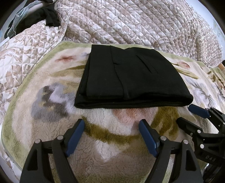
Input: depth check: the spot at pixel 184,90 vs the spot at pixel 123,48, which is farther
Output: the spot at pixel 123,48
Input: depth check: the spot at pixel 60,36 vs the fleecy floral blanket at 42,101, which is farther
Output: the spot at pixel 60,36
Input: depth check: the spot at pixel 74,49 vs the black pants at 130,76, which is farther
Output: the spot at pixel 74,49
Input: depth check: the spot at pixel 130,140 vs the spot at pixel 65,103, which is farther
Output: the spot at pixel 65,103
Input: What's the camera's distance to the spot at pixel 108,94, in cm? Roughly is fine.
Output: 11 centimetres
